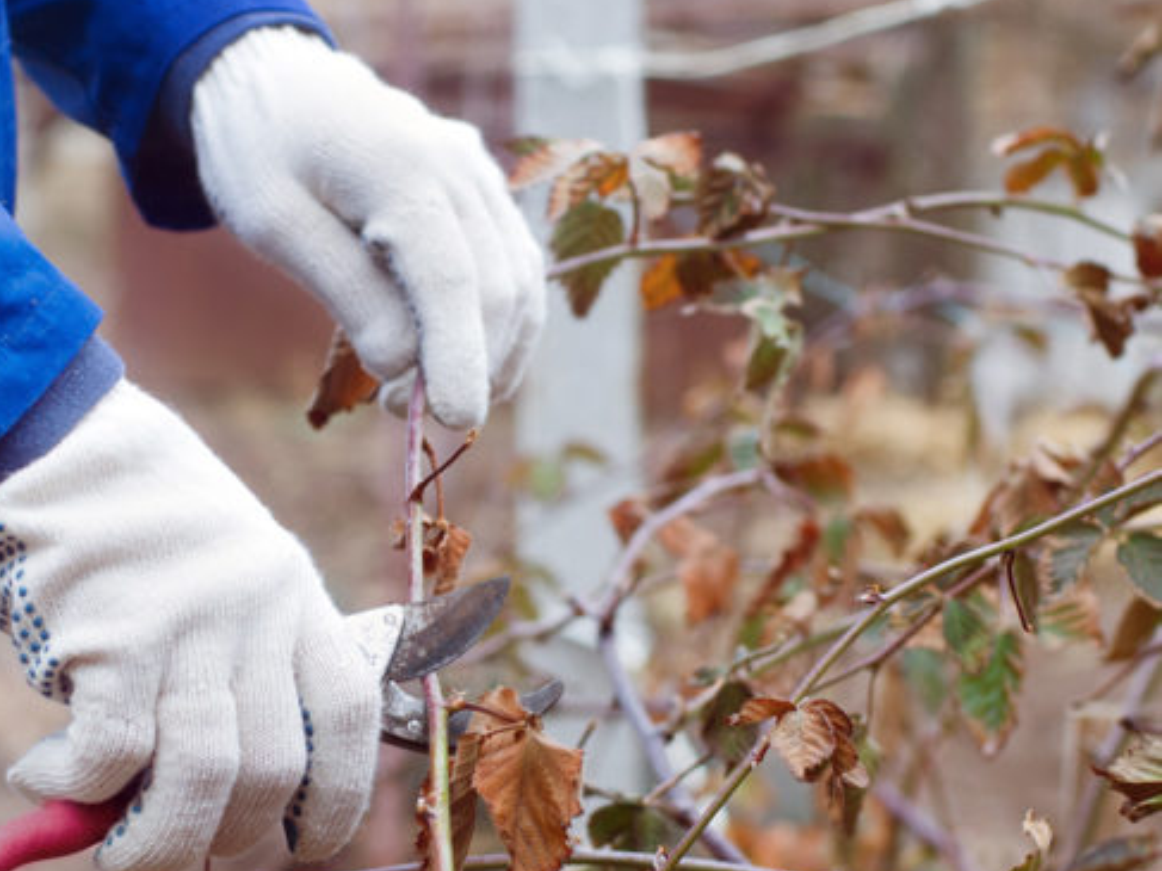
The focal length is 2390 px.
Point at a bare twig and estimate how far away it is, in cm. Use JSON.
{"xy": [435, 826], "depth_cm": 75.2}
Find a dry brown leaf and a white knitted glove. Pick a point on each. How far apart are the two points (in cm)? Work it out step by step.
Dry brown leaf: at (526, 788), depth ≈ 76.6 cm
White knitted glove: at (170, 645), depth ≈ 82.2 cm
Offset in the image plane ≈ 12.9 cm
Depth offset = 82.2 - 76.6 = 5.6 cm
Straight-line distance = sqrt(offset in the image plane^2 + depth offset^2) = sqrt(12.9^2 + 5.6^2) = 14.1 cm
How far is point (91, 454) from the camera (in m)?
0.825
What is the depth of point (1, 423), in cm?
82.0
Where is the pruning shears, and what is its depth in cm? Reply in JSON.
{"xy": [404, 719], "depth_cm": 86.2}
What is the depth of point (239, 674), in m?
0.837
